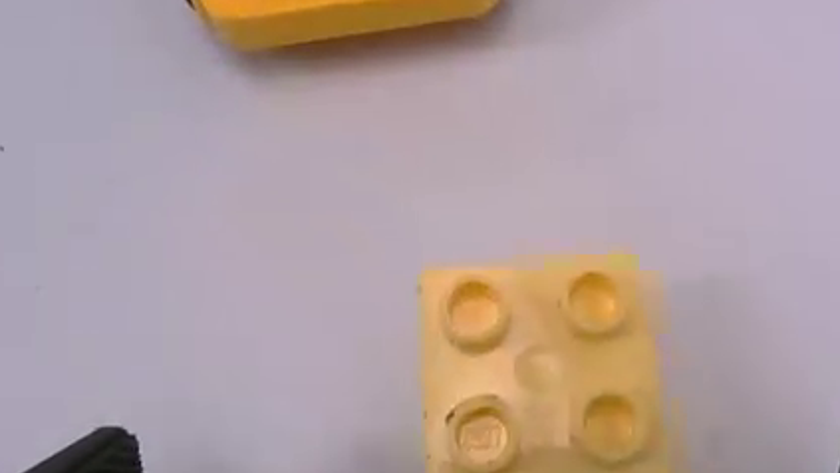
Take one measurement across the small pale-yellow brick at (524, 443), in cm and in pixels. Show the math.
Actual span ≈ 3.0 cm
Edges: (426, 451), (665, 433)
Span in pixels = sqrt((665 - 426)^2 + (451 - 433)^2) = 240 px
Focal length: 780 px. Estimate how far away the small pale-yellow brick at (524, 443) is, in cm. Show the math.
Depth = focal length * actual span / span in pixels = 780 * 3.0 / 240 = 9.8 cm
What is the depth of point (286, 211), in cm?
13.5
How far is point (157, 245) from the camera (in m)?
0.133
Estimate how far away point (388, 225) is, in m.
0.134
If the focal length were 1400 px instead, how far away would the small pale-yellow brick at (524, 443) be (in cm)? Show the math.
Depth = focal length * actual span / span in pixels = 1400 * 3.0 / 240 = 17.5 cm
